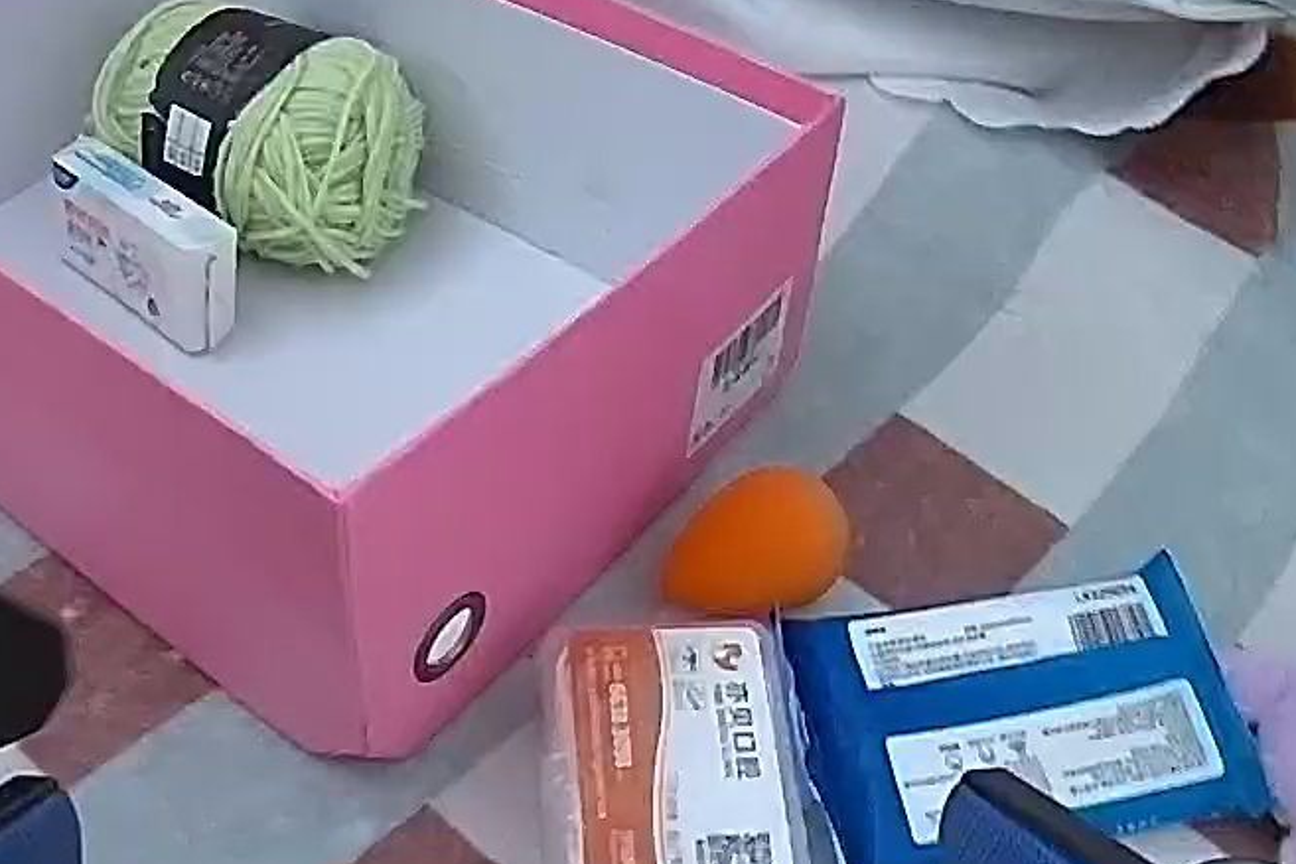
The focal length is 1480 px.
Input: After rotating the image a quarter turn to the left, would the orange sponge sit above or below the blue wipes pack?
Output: below
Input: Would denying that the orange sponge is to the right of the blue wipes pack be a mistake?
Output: no
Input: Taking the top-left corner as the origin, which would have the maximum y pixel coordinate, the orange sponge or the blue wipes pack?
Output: the blue wipes pack
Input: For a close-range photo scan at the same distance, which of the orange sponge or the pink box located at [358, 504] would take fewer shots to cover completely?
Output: the orange sponge
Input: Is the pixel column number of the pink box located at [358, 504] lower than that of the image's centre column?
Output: yes
